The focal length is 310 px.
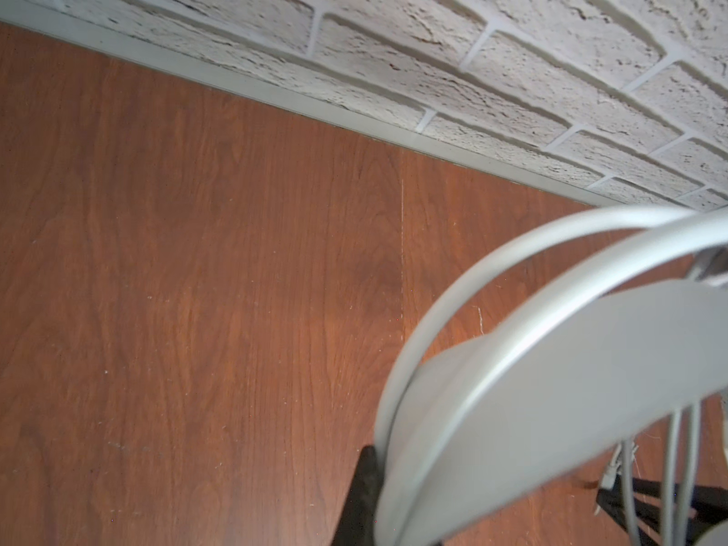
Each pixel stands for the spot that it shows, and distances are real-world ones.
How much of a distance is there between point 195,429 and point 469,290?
22.4cm

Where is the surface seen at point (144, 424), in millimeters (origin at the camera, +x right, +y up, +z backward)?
(-146, -95, -213)

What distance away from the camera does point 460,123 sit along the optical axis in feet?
1.165

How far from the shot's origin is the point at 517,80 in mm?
300

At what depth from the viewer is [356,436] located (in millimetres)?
257

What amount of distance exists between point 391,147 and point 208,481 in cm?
31.5

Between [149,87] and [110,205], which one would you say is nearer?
[110,205]

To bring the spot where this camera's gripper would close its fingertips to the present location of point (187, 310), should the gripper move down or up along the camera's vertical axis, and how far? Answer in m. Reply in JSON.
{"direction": "up", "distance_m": 0.028}

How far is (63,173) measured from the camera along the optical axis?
22.9 cm

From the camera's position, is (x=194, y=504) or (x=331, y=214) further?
(x=331, y=214)

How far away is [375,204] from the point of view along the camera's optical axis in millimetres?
309

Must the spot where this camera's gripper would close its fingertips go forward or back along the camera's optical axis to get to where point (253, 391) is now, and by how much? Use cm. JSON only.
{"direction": "forward", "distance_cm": 14.6}

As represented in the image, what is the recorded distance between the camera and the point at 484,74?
0.297 metres

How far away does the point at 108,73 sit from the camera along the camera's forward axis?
25.3 centimetres

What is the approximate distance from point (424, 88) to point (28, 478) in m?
0.407

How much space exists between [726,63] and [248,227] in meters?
0.461

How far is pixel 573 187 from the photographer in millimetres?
457

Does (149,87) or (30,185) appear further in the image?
(149,87)

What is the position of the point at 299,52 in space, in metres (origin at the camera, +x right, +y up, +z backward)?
(-0.056, 0.184, -0.286)

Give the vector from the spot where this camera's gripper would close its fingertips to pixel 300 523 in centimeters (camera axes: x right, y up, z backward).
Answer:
(-5.3, -12.3, -13.8)

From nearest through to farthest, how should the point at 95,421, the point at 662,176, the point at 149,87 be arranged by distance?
the point at 95,421, the point at 149,87, the point at 662,176

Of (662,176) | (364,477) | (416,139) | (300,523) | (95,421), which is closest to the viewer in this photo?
(364,477)

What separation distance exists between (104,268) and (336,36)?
24.7 cm

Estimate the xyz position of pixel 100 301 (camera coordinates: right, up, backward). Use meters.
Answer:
(-0.176, -0.018, -0.220)

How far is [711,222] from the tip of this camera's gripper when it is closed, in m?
0.094

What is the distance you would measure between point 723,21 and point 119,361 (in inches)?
20.61

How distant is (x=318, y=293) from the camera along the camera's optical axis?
0.890ft
